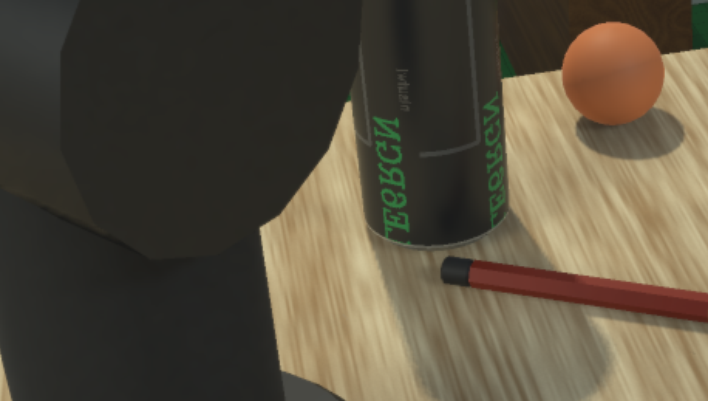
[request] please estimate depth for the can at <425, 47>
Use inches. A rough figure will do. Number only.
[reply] 23
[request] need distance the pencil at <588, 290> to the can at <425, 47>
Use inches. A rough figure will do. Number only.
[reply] 4
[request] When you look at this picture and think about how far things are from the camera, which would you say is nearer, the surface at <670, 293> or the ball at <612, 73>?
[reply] surface at <670, 293>
